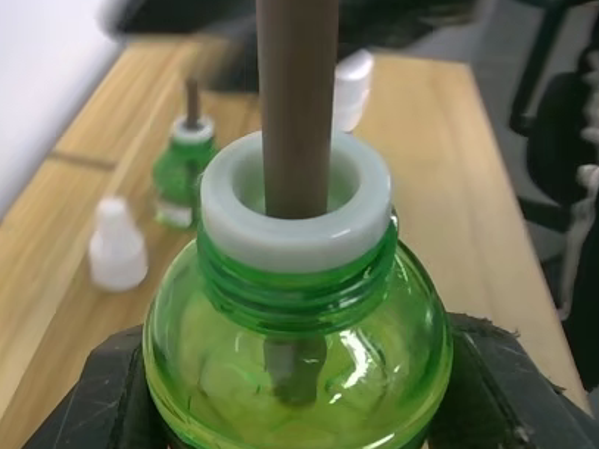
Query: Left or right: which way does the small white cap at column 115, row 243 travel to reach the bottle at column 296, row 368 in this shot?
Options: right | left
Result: right
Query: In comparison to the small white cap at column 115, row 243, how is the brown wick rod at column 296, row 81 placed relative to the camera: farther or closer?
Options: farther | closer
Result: closer
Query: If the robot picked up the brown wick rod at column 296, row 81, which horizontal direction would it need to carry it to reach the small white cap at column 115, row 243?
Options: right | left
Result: left
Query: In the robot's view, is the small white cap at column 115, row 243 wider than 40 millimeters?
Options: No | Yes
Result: No
